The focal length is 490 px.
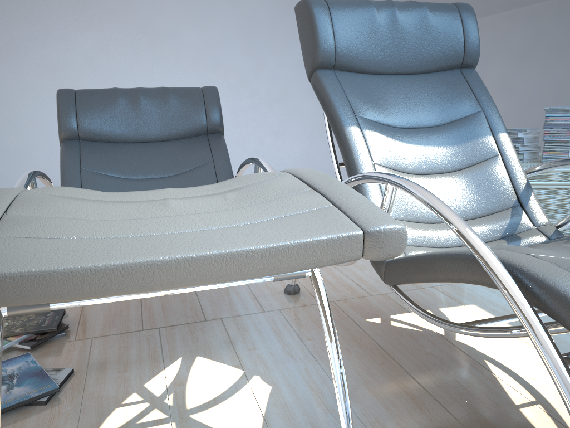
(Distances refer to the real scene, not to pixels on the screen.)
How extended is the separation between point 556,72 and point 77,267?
3.71 metres

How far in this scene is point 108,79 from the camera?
3843 mm

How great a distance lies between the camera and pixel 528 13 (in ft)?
11.9

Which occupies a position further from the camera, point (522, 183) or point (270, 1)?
point (270, 1)

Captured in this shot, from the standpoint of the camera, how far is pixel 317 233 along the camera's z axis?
0.68m

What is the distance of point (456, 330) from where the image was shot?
118 centimetres

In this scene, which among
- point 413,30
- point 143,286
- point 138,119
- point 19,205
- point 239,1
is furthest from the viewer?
point 239,1

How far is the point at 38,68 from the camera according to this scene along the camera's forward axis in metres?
3.69

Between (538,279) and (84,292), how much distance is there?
76cm

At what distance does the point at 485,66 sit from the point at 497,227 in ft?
9.48

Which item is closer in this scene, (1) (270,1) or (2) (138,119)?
(2) (138,119)

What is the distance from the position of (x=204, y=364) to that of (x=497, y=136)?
4.42 ft

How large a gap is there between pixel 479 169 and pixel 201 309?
1261 mm

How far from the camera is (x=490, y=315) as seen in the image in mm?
1999

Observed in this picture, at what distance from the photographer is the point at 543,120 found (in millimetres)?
3573

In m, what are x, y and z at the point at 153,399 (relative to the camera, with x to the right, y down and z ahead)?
(-0.40, 0.56, 1.49)

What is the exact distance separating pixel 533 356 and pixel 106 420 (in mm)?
1376

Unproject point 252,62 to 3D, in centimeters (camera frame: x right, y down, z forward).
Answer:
(-27, -127, 414)

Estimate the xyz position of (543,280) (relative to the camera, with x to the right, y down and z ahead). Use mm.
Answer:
(465, 120, 888)

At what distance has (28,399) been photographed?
4.79ft

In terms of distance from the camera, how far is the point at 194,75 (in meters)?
4.02

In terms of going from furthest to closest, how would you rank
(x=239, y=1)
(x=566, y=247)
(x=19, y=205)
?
(x=239, y=1)
(x=566, y=247)
(x=19, y=205)

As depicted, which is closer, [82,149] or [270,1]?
[82,149]
